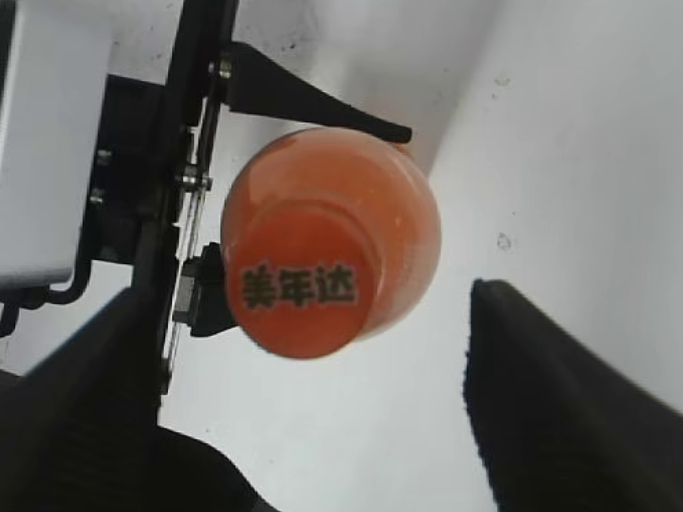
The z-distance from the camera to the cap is 12.8cm.
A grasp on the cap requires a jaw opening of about 2.9cm.
